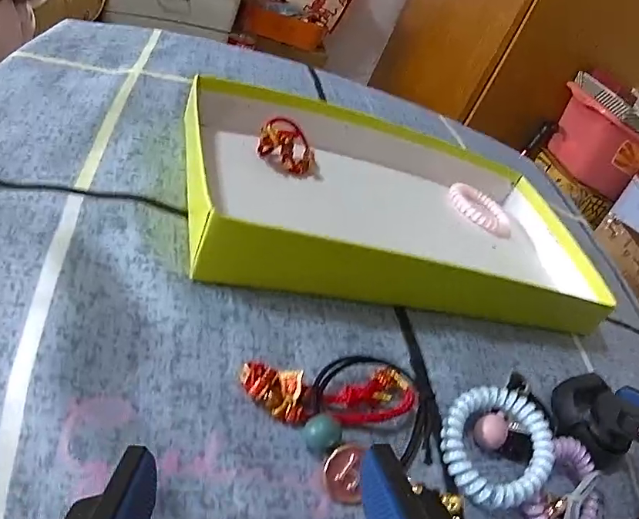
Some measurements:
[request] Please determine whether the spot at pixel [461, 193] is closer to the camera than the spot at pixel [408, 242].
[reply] No.
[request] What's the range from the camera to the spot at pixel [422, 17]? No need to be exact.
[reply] 150 cm.
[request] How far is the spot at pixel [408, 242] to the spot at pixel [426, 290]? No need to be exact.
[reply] 6 cm.
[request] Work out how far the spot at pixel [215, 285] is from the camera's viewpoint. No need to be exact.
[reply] 19 cm.
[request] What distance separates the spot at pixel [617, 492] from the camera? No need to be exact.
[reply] 20 cm.
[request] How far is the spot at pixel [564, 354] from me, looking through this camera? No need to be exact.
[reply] 27 cm.
